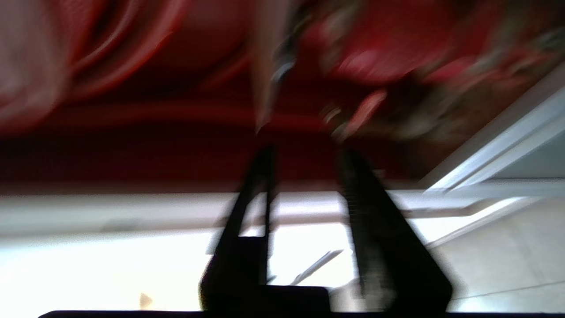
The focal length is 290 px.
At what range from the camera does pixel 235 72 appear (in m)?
0.377

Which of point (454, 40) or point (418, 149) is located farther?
point (418, 149)

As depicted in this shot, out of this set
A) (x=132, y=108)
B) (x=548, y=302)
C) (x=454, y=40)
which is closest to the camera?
(x=454, y=40)

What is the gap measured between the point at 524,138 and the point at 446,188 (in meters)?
0.128

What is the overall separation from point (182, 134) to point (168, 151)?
0.097 feet

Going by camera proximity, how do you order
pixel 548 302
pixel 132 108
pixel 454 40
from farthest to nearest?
pixel 548 302 → pixel 132 108 → pixel 454 40

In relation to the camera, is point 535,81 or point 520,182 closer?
point 535,81

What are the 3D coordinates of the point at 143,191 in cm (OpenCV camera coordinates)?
(-17.4, 3.8, 35.1)

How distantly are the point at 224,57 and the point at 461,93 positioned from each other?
0.304 metres

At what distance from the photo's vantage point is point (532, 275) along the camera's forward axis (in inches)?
46.33

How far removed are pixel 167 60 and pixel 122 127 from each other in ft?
0.340

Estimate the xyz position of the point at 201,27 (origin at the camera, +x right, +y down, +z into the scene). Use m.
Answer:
(-0.098, -0.156, 0.336)

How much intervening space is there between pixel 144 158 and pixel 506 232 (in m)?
1.525

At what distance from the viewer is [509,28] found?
0.265m

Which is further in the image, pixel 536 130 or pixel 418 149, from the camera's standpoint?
pixel 418 149

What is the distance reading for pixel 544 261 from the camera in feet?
3.716

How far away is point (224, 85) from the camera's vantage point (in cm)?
38.5

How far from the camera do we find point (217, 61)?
1.225 feet

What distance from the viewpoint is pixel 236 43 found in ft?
1.173

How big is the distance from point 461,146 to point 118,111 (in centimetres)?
43.9

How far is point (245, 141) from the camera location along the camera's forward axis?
40.0 cm

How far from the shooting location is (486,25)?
0.849 ft

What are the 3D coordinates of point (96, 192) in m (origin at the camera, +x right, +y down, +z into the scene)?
(-0.225, 0.039, 0.340)
